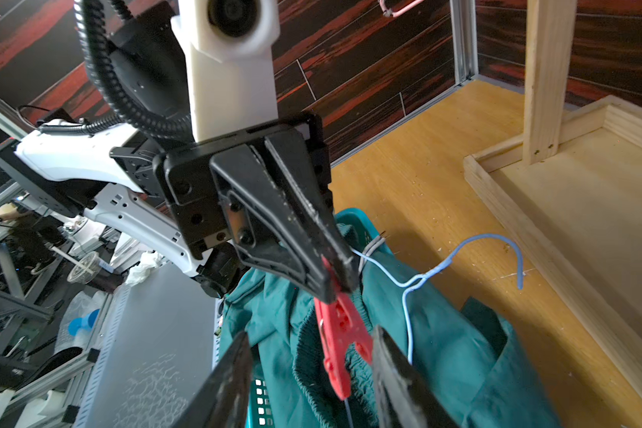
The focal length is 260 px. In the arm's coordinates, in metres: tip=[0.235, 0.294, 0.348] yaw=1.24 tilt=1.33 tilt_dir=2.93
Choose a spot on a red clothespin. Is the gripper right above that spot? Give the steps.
Red clothespin: pixel (338, 338)
Going straight down, the gripper lands at: (331, 366)
Gap right in the image ≈ 0.007 m
Gap up in the image ≈ 0.007 m
Image right, in the arm's axes = (cos(yaw), sin(yaw)) = (cos(1.24), sin(1.24)) = (0.325, 0.946)
Image up, in the arm's axes = (-sin(yaw), cos(yaw)) = (-0.946, 0.325)
Move = gap right · image right + gap up · image up = 0.007 · (0.325, 0.946) + 0.007 · (-0.946, 0.325) = (-0.004, 0.009) m
Goal = tip + move = (0.235, 0.294) + (-0.004, 0.009) = (0.231, 0.303) m
Distance to move = √((-0.004)² + 0.009²) = 0.010 m
Lined up (within 0.02 m)? 0.010 < 0.02, so yes
